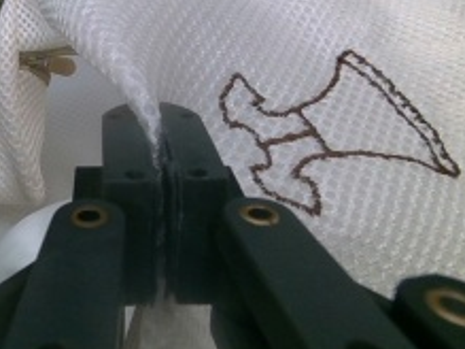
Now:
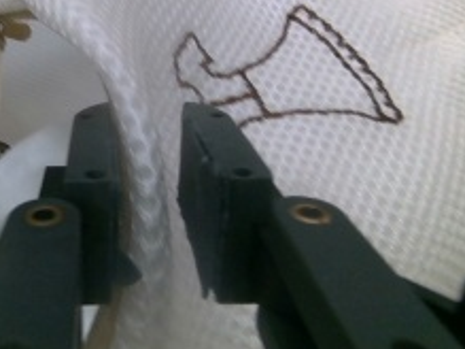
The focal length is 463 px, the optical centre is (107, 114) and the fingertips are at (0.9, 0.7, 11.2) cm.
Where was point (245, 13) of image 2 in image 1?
[295, 54]
